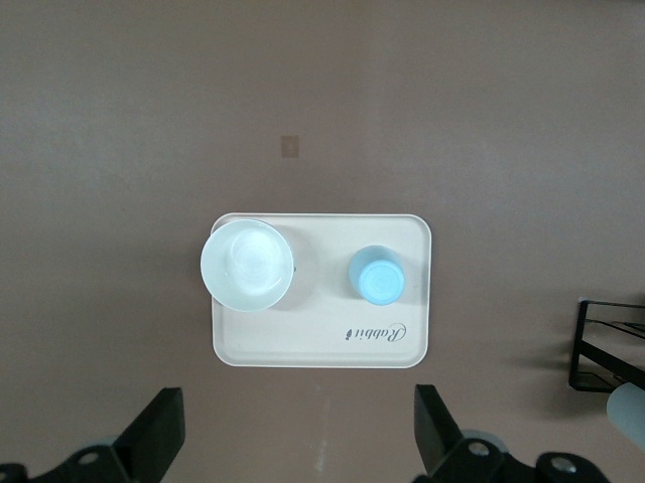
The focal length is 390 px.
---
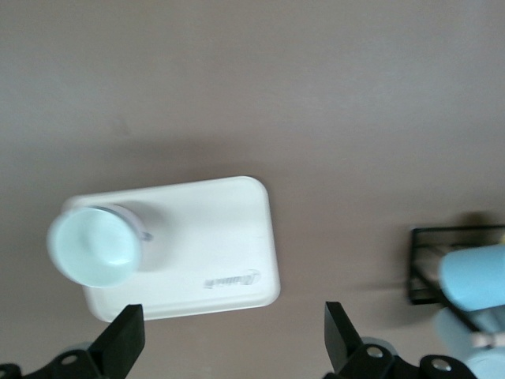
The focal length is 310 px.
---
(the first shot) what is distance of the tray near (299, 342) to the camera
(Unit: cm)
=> 56.5 cm
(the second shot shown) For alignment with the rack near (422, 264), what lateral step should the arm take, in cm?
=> Right by 28.3 cm
